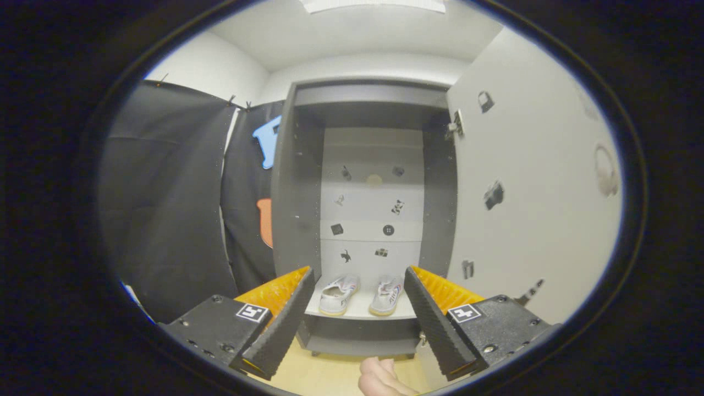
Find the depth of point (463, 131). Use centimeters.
27cm

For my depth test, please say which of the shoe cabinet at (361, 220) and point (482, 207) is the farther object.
The shoe cabinet at (361, 220)

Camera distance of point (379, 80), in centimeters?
32cm

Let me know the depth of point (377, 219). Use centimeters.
56cm

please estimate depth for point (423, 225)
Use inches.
22in

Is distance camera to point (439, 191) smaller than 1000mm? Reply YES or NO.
YES

